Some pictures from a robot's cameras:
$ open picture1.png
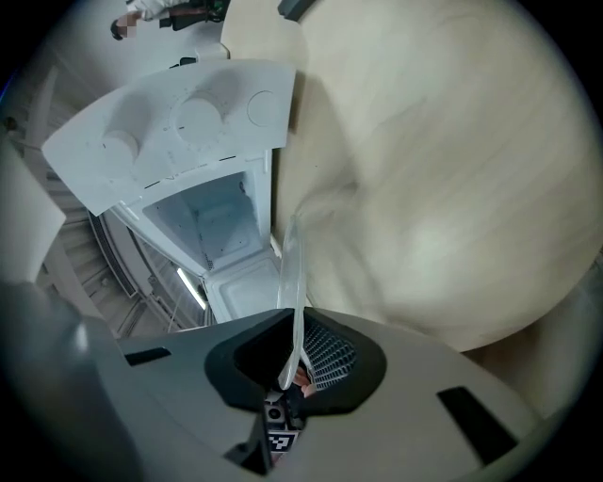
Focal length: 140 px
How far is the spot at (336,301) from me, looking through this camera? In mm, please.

246

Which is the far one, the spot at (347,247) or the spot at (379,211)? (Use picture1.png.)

spot at (347,247)

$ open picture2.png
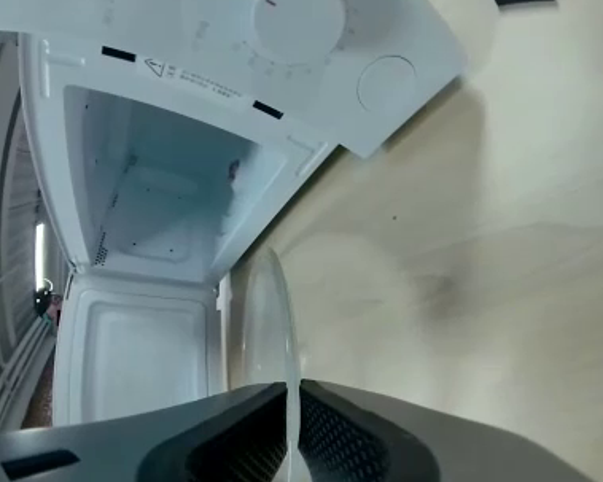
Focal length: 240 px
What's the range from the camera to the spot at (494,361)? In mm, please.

91

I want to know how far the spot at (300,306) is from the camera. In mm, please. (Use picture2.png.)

226

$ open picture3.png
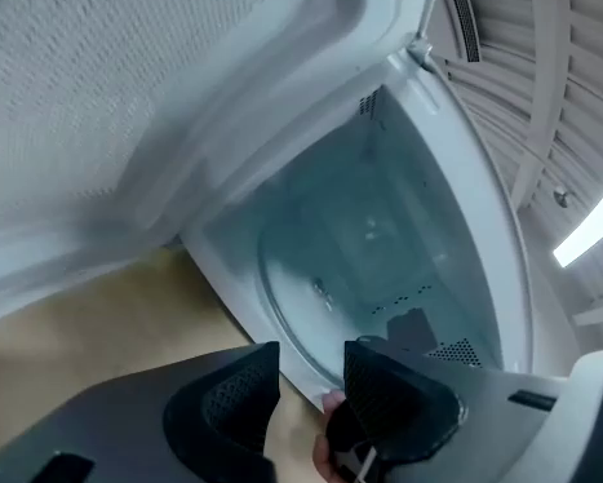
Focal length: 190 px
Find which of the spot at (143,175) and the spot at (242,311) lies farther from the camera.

spot at (242,311)

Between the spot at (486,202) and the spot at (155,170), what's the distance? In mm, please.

185

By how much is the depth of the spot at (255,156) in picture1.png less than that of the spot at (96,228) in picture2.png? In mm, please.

108

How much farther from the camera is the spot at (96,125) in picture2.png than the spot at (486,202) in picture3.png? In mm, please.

169

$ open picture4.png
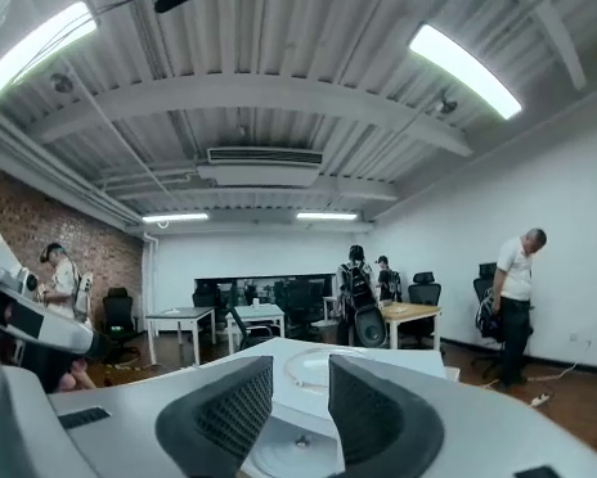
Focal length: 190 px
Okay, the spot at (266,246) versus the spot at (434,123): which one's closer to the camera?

spot at (434,123)

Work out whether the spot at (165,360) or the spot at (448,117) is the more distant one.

spot at (165,360)

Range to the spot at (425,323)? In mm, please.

2047

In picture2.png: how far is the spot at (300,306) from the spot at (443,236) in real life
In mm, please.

145

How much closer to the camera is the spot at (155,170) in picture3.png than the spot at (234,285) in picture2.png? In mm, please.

301

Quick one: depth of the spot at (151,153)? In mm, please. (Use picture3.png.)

74

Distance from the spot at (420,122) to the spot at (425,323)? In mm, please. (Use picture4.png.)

2376

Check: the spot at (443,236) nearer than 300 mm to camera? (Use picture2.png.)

yes

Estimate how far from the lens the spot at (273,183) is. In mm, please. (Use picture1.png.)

280

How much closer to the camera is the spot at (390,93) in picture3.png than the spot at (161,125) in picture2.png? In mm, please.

279

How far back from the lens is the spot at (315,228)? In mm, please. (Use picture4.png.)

4230

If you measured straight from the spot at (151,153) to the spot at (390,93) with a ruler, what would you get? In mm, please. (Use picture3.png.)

129

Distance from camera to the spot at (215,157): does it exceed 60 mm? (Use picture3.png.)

yes

